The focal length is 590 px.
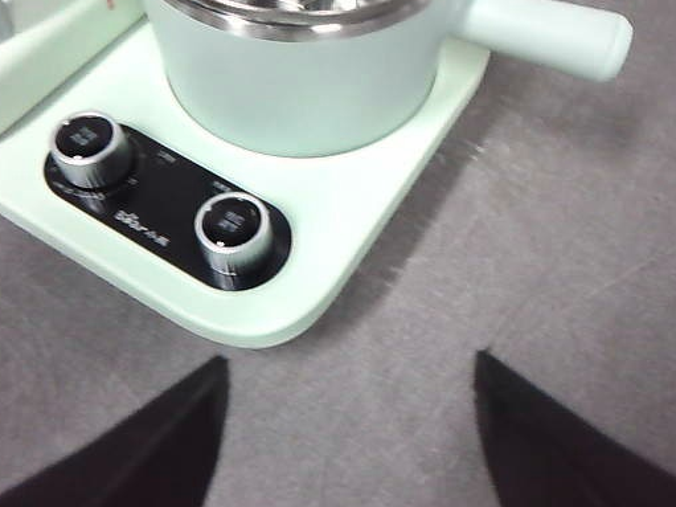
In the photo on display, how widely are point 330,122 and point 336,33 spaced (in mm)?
56

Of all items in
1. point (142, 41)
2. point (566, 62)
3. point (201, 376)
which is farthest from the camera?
point (142, 41)

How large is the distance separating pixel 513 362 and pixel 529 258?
0.214 ft

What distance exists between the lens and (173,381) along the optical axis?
309 mm

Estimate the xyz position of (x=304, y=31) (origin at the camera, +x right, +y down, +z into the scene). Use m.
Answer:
(-0.013, -0.088, 0.234)

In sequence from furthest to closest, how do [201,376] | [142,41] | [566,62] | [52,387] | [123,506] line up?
[142,41] → [52,387] → [566,62] → [201,376] → [123,506]

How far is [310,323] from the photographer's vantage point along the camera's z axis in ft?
0.917

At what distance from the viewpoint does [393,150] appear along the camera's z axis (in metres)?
0.313

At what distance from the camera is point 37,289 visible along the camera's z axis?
33.1 centimetres

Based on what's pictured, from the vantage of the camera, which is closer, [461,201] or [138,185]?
[138,185]

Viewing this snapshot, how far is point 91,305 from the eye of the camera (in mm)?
327

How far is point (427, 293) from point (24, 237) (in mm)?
232

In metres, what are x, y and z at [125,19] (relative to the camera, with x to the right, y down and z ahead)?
(-0.120, -0.132, 0.336)

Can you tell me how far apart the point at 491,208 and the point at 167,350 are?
206 mm

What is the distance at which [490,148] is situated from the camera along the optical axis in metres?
0.388

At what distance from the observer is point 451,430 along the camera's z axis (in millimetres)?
302

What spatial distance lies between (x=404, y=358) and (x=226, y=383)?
0.204 metres

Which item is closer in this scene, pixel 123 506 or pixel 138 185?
pixel 123 506

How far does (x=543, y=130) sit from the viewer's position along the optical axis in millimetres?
397

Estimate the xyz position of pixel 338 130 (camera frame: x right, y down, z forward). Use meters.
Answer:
(0.000, -0.061, 0.294)

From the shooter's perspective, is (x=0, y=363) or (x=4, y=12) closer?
(x=4, y=12)

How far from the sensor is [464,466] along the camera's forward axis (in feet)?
0.966

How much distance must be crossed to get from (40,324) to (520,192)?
286 mm
